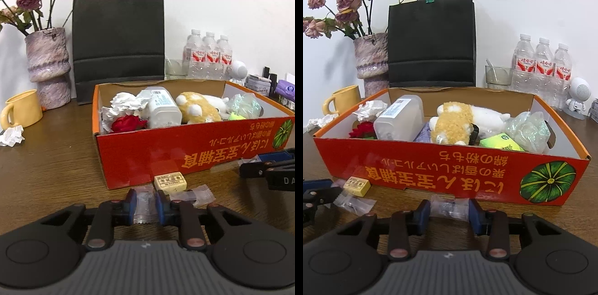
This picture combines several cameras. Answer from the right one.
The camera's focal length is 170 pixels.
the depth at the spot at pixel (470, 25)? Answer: 34.4 centimeters
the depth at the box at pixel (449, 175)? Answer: 16.0 centimeters
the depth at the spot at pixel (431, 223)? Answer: 15.4 centimeters
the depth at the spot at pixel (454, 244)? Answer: 13.5 centimeters
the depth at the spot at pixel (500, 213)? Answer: 9.0 centimeters
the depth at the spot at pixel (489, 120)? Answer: 25.9 centimeters
